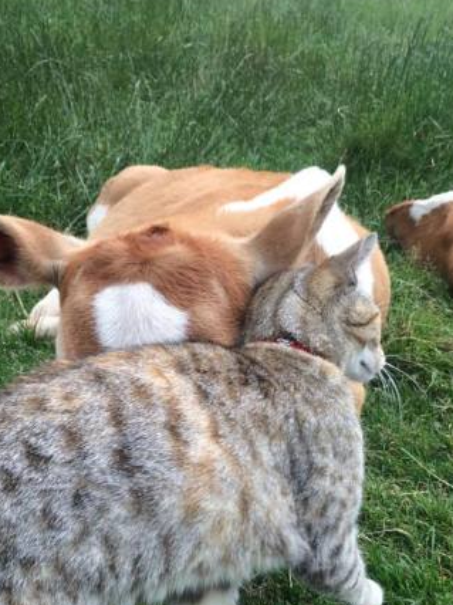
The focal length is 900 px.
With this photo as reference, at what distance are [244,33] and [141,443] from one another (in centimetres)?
626

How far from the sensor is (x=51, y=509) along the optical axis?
1.89 m

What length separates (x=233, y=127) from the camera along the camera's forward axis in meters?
6.59

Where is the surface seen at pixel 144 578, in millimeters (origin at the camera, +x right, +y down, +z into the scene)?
(-194, 650, 2078)

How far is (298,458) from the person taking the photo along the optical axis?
2.38 metres

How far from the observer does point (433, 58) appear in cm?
709

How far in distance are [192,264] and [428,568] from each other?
1.29 metres

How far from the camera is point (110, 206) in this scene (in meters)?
5.21

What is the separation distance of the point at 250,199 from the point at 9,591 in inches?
102

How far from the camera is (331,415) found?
8.15ft

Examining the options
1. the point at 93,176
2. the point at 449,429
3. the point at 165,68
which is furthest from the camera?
the point at 165,68

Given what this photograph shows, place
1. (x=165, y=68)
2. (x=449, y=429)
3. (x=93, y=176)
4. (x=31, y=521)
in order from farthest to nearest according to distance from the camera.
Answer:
1. (x=165, y=68)
2. (x=93, y=176)
3. (x=449, y=429)
4. (x=31, y=521)

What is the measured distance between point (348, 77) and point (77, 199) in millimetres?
2751

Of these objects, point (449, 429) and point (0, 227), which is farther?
point (449, 429)

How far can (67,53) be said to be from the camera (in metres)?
6.87

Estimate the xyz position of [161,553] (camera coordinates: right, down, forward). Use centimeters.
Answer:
(-15, 59, 207)

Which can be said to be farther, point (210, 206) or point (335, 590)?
point (210, 206)

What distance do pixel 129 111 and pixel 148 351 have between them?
162 inches

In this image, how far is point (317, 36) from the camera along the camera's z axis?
828 centimetres

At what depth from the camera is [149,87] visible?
683 cm

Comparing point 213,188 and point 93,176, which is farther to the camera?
point 93,176

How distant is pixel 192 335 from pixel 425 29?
19.2ft

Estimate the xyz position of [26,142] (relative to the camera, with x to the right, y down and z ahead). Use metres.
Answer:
(-1.25, -0.99, 5.59)
